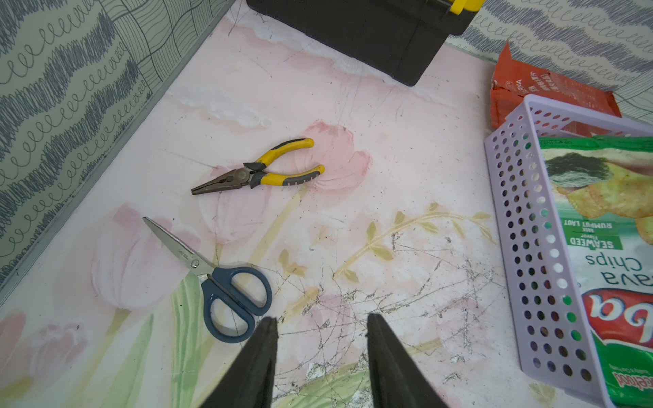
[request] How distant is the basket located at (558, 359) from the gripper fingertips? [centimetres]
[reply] 28.3 centimetres
